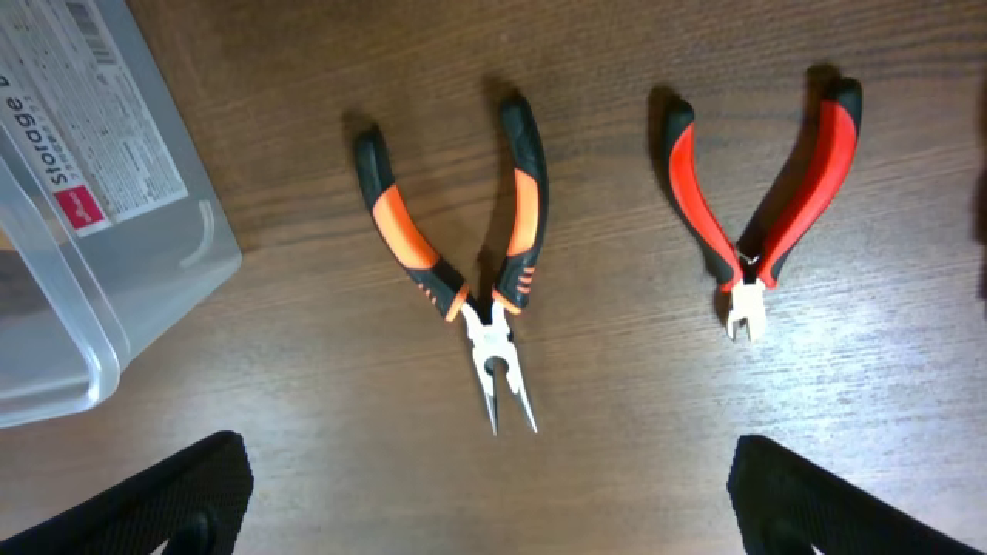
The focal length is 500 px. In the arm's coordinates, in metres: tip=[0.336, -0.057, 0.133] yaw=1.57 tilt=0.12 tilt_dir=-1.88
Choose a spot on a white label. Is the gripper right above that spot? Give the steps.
White label: pixel (64, 68)
Where the gripper would land: (524, 245)
Gap right in the picture ≈ -0.155 m
Gap up in the picture ≈ 0.068 m
Picture right, in the arm's axes = (cos(yaw), sin(yaw)) = (cos(1.57), sin(1.57)) = (0.001, 1.000)
Picture up, in the arm's axes = (-sin(yaw), cos(yaw)) = (-1.000, 0.001)
Move = gap right * picture right + gap up * picture up = -0.155 * (0.001, 1.000) + 0.068 * (-1.000, 0.001) = (-0.068, -0.155) m
Goal = tip + move = (0.336, -0.057) + (-0.068, -0.155) = (0.268, -0.212) m
Distance to move = sqrt((-0.068)^2 + (-0.155)^2) = 0.169 m
Lined up (within 0.02 m)? 0.169 >= 0.02, so no
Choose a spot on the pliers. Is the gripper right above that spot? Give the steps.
Pliers: pixel (437, 278)
Where the gripper would land: (524, 245)
Gap right in the picture ≈ -0.038 m
Gap up in the picture ≈ -0.018 m
Picture right, in the arm's axes = (cos(yaw), sin(yaw)) = (cos(1.57), sin(1.57)) = (0.001, 1.000)
Picture up, in the arm's axes = (-sin(yaw), cos(yaw)) = (-1.000, 0.001)
Move = gap right * picture right + gap up * picture up = -0.038 * (0.001, 1.000) + (-0.018) * (-1.000, 0.001) = (0.018, -0.038) m
Goal = tip + move = (0.336, -0.057) + (0.018, -0.038) = (0.354, -0.095) m
Distance to move = sqrt(0.018^2 + (-0.038)^2) = 0.042 m
Lined up (within 0.02 m)? 0.042 >= 0.02, so no
